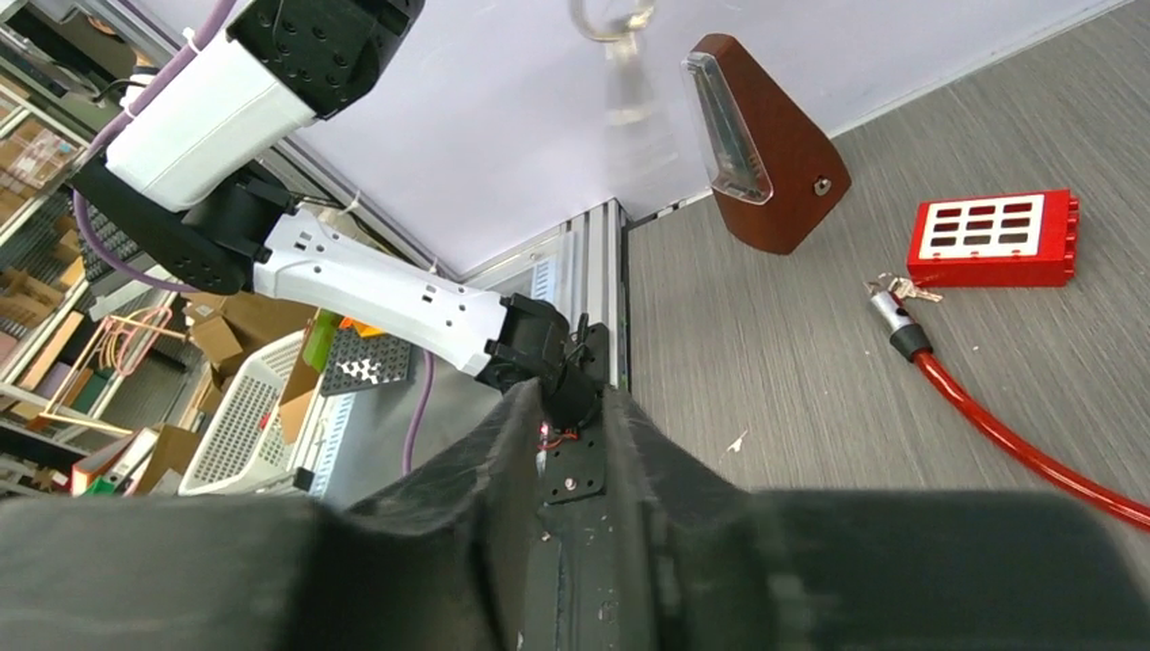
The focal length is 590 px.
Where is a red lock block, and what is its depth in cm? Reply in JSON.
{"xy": [992, 240], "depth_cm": 42.6}
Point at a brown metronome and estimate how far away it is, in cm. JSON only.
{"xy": [780, 179], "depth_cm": 52.9}
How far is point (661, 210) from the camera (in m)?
0.747
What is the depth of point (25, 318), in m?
2.999
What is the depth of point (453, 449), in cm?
9.7
